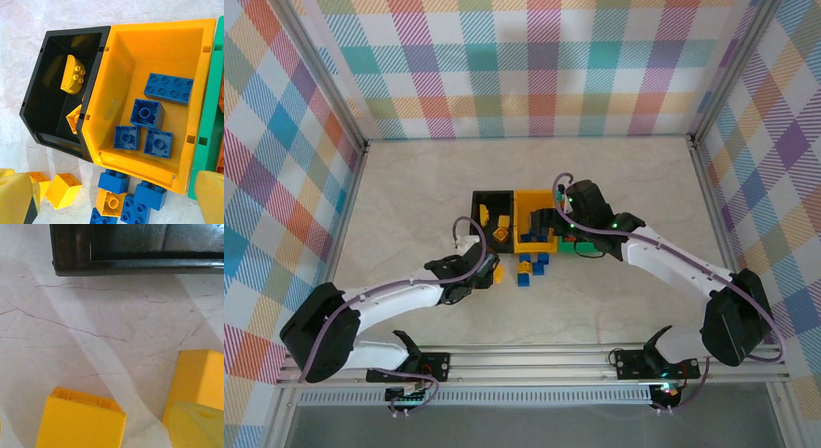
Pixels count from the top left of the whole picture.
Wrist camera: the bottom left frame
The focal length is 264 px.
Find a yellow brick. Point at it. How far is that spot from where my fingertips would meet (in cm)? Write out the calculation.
Where the fingertips would meet: pixel (83, 415), depth ≈ 9.3 cm
Yellow brick: pixel (78, 433), depth ≈ 9.8 cm
Forward = object depth - fingertip depth = 9.8 - 9.3 = 0.5 cm
Right of the fingertips ≈ -0.2 cm
Down from the fingertips ≈ 0.9 cm
Total distance = √(forward² + right² + down²) = √(0.5² + (-0.2)² + 0.9²) = 1.0 cm
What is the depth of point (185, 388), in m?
0.12
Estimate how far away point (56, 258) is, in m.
0.10
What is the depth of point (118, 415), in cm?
10.0
